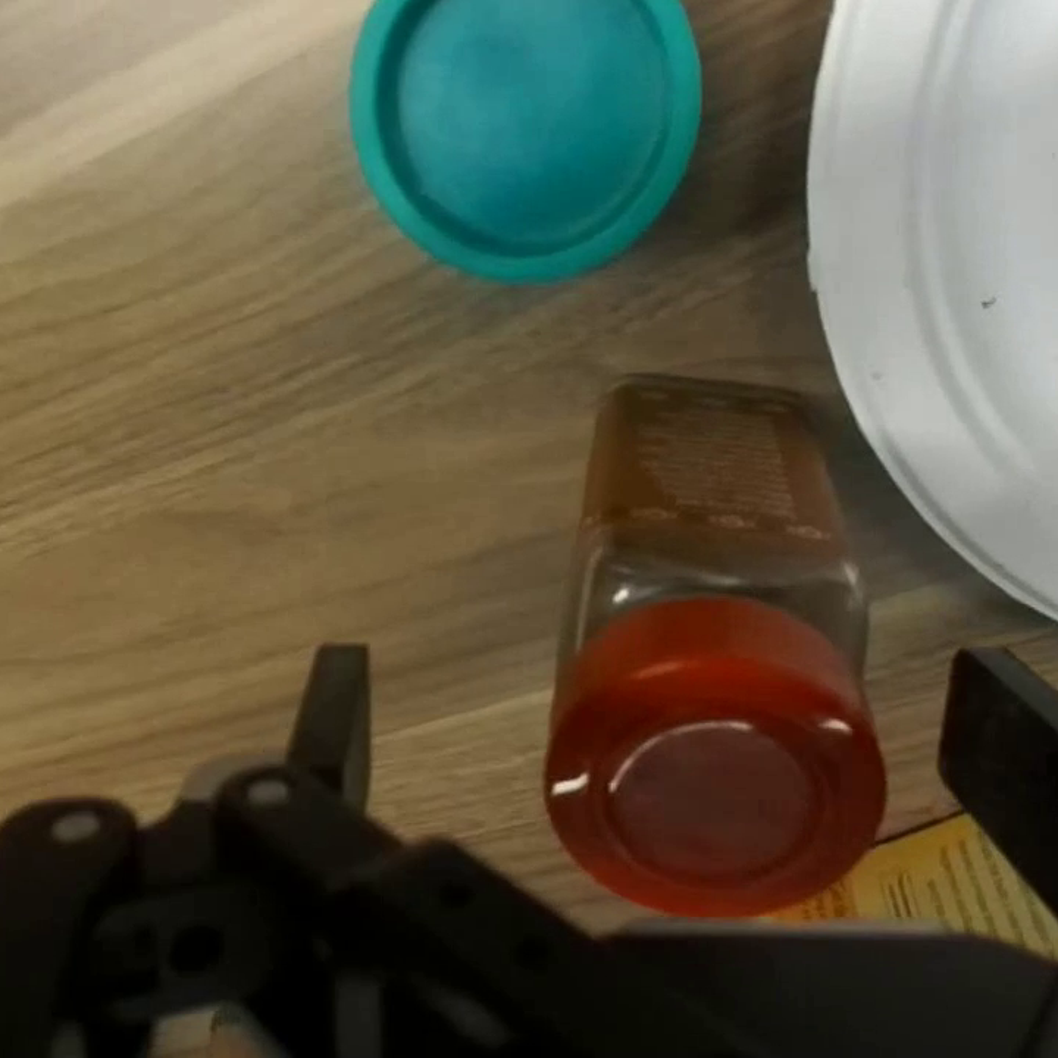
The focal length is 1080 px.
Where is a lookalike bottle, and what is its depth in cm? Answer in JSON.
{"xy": [710, 761], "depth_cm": 13.5}
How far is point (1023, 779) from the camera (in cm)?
13.8
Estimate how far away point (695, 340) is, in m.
0.220
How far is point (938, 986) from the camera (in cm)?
8.9
